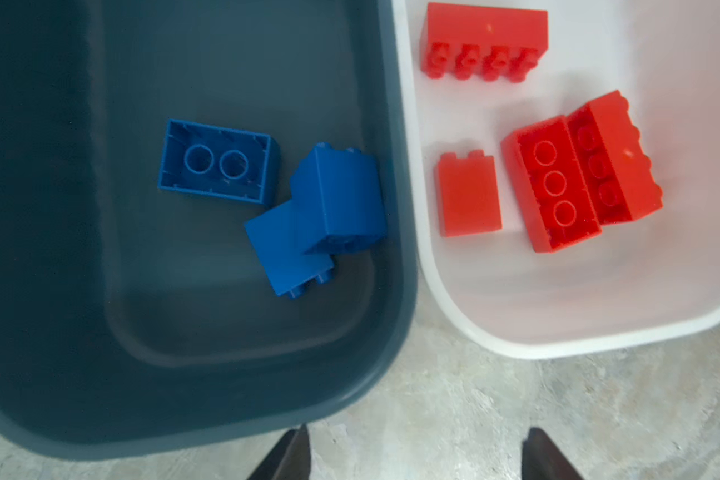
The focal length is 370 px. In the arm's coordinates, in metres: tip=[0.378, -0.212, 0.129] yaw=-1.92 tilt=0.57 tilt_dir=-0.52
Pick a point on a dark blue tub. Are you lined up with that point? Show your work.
Dark blue tub: at (5, 182)
Going straight down, the gripper lands at: (388, 353)
Error right in the picture ≈ -0.154 m
Error up in the picture ≈ 0.075 m
Picture right, in the arm's axes = (cos(yaw), sin(yaw)) = (cos(-1.92), sin(-1.92)) = (-0.342, -0.940)
Picture up, in the arm's axes = (-sin(yaw), cos(yaw)) = (0.940, -0.342)
Move = error right × picture right + error up × picture up = -0.154 × (-0.342, -0.940) + 0.075 × (0.940, -0.342) = (0.123, 0.119) m
Goal = tip + move = (0.378, -0.212) + (0.123, 0.119) = (0.501, -0.093) m
Distance to move = √(0.123² + 0.119²) = 0.171 m
Lined up (within 0.02 m)? 0.171 ≥ 0.02, so no
